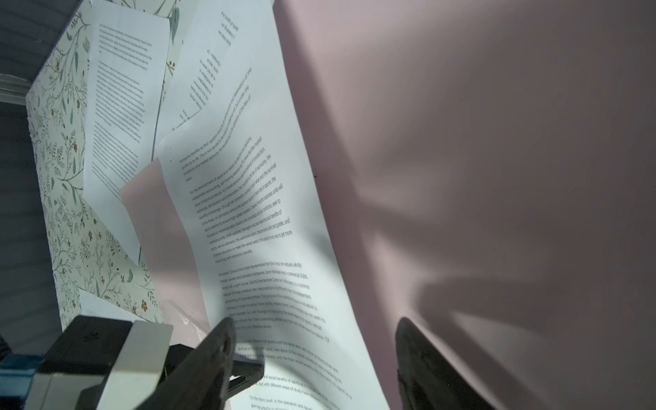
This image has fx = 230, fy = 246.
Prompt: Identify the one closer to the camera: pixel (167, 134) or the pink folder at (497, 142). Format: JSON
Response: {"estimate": "pink folder at (497, 142)"}

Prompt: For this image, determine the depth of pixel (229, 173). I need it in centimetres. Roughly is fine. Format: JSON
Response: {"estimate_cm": 21}

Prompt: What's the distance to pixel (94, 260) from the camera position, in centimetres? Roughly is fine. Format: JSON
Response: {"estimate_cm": 42}

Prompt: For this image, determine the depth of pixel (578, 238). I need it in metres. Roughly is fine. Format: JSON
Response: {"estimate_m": 0.10}

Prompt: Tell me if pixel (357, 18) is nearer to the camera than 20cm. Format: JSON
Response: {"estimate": true}

